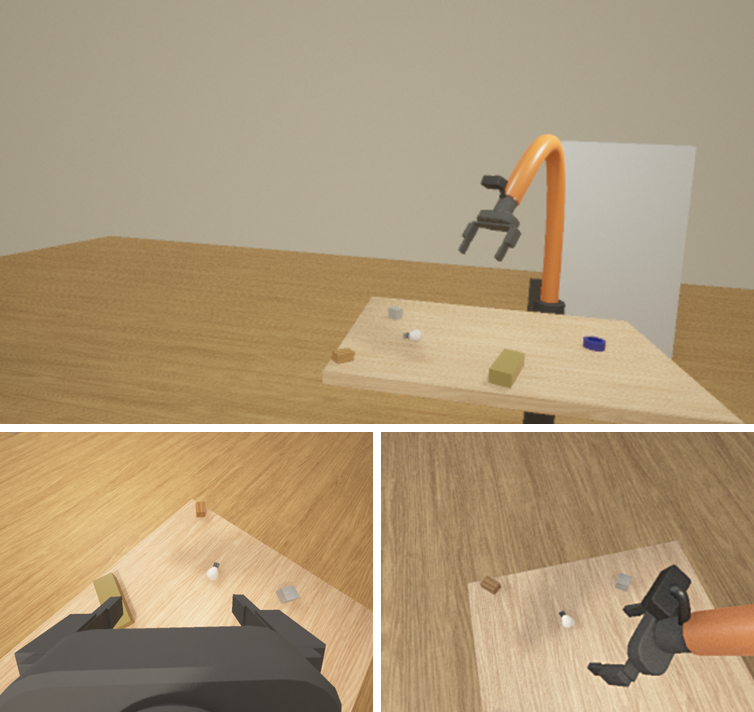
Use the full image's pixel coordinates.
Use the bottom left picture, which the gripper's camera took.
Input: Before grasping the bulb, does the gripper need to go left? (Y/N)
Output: N
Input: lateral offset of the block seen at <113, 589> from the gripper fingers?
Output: 139 millimeters left
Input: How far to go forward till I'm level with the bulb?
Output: roughly 205 millimeters
